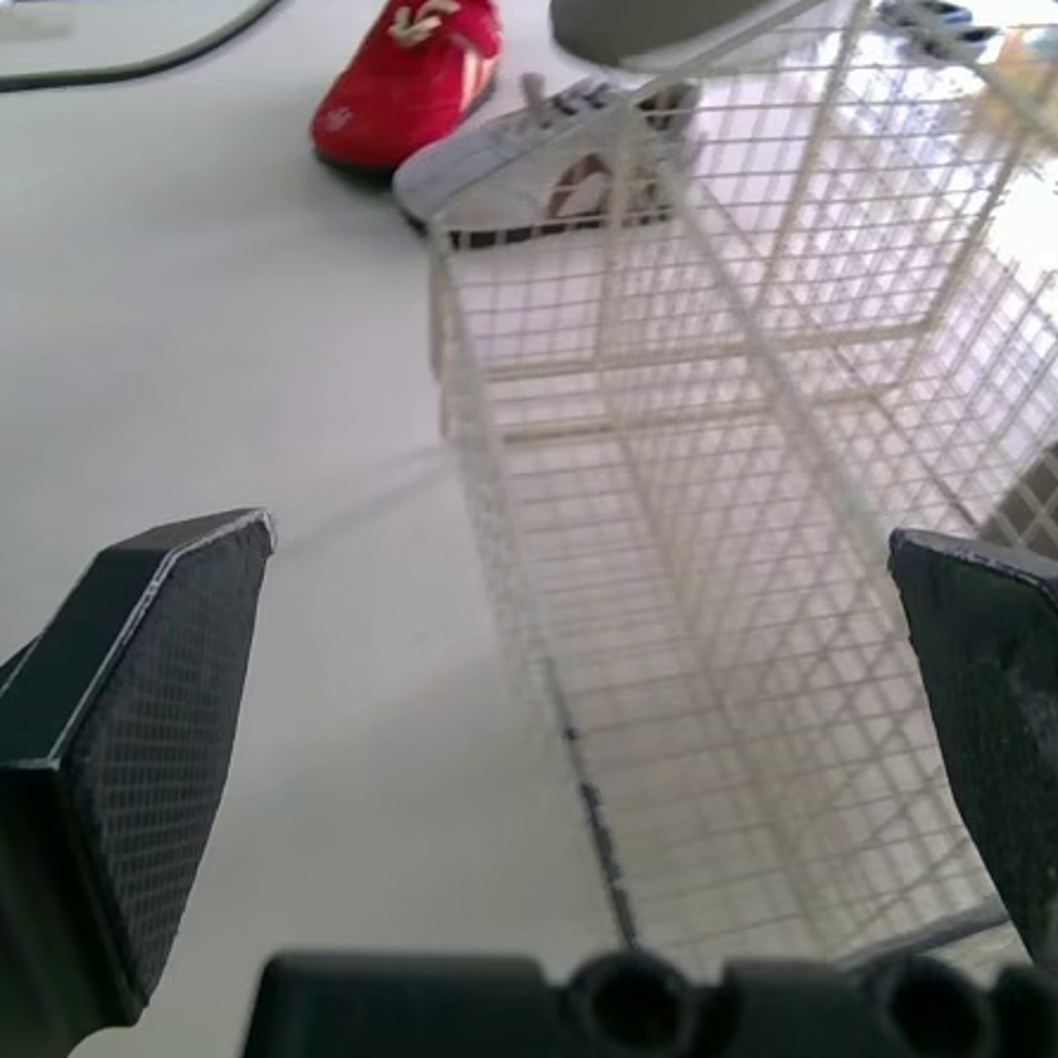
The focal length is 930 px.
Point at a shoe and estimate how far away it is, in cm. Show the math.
Location: (419, 72)
Endpoints: (365, 41), (469, 111)
Apparent size = √((469 − 365)² + (111 − 41)²) = 125 px
True size ≈ 6.9 cm
Distance = focal length × true size / apparent size = 930 × 6.9 / 125 = 51.3 cm
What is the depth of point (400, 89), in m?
0.492
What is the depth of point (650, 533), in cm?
36.0
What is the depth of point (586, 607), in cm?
33.5
